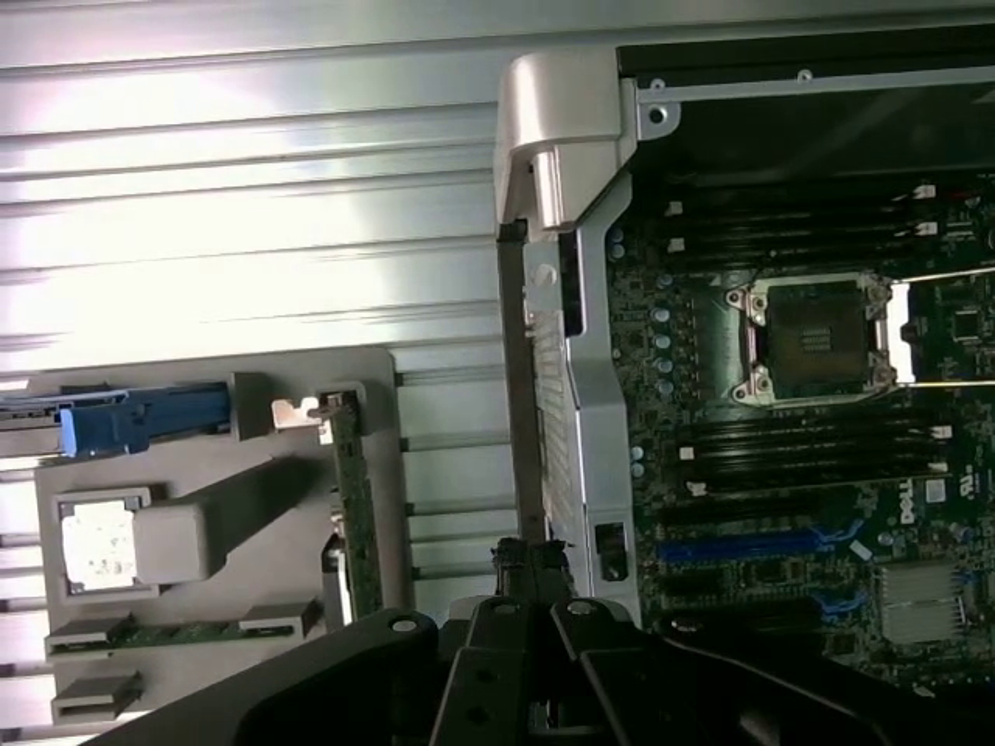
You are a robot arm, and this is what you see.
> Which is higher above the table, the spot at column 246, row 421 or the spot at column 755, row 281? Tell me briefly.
It's the spot at column 246, row 421.
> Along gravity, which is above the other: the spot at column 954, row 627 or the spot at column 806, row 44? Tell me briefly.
It's the spot at column 806, row 44.
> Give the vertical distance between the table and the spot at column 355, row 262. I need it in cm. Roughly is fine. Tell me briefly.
Its height is 0 cm.
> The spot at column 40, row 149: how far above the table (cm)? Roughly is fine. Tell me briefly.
Its height is 0 cm.
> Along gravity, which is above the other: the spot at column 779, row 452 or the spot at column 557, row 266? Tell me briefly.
It's the spot at column 557, row 266.
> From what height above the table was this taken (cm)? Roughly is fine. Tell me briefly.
It's 37 cm up.
